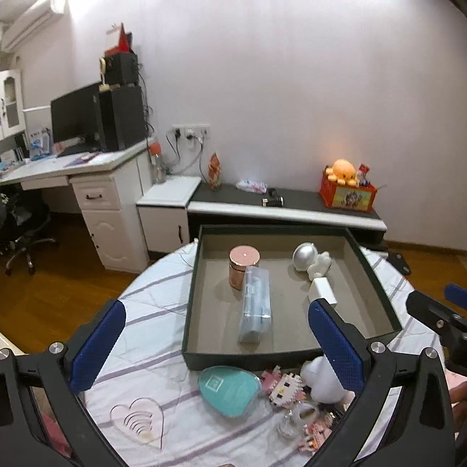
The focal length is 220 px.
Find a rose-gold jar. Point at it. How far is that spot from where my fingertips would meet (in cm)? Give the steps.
Where the fingertips would meet: pixel (214, 294), depth ≈ 13.1 cm
Rose-gold jar: pixel (243, 255), depth ≈ 32.3 cm
Forward = object depth − fingertip depth = 32.3 − 13.1 = 19.2 cm
Right of the fingertips ≈ 4.2 cm
Down from the fingertips ≈ -0.7 cm
Total distance = √(forward² + right² + down²) = √(19.2² + 4.2² + (-0.7)²) = 19.7 cm
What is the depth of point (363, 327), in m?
0.257
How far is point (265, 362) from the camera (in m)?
0.211
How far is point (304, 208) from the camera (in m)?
1.165
